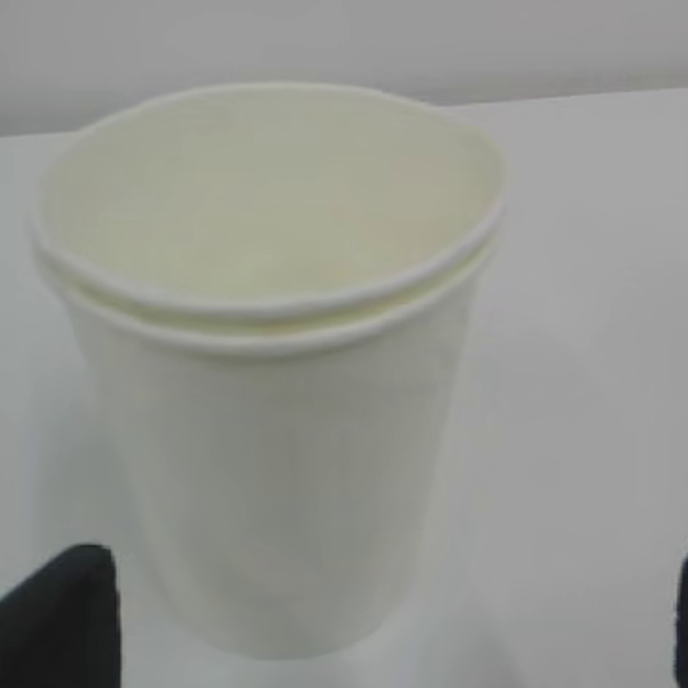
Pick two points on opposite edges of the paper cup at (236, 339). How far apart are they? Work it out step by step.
Actual size ≈ 10.0 cm
Endpoints: (173, 605), (297, 86)
Size in pixels = sqrt((297 - 173)^2 + (605 - 86)^2) = 534 px
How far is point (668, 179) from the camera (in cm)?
33.8
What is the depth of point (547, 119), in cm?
37.7
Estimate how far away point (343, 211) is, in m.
0.171
